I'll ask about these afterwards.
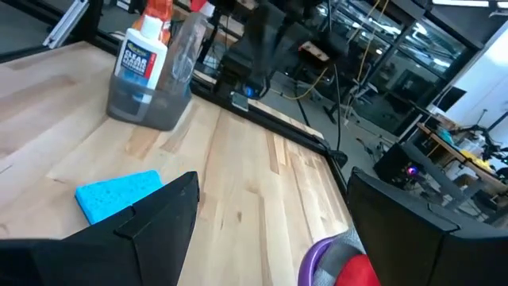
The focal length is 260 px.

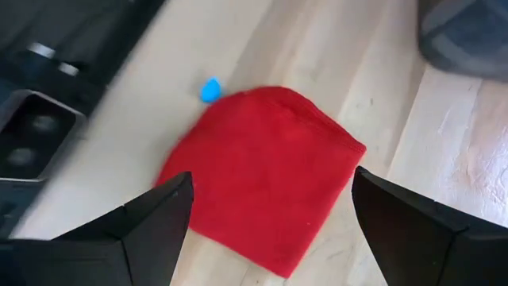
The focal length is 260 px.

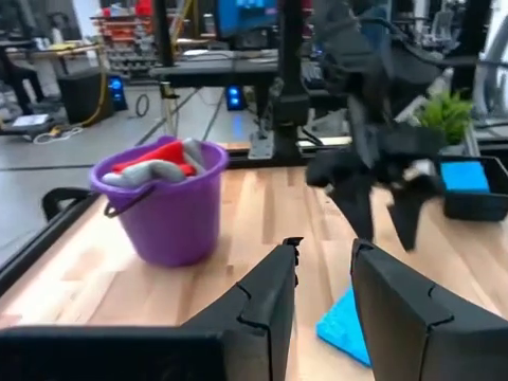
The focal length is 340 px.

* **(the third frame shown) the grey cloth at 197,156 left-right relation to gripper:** Left.
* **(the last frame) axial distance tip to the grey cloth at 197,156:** 0.36 meters.
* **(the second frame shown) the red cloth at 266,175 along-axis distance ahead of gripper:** 0.05 meters.
